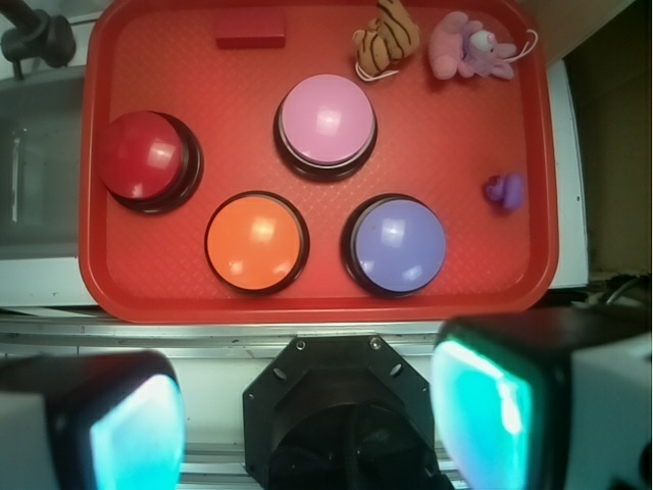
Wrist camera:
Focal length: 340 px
Wider than 5 cm? I mean the purple button at x=399, y=244. Reply YES or NO. YES
need width of the orange button at x=255, y=242
Answer in a sentence. I'd estimate 8.0 cm.
Determine the physical width of the pink-lilac button at x=328, y=123. Tell me briefly. Something like 7.6 cm.
depth from camera for the red tray
Answer in a sentence. Its depth is about 29.2 cm.
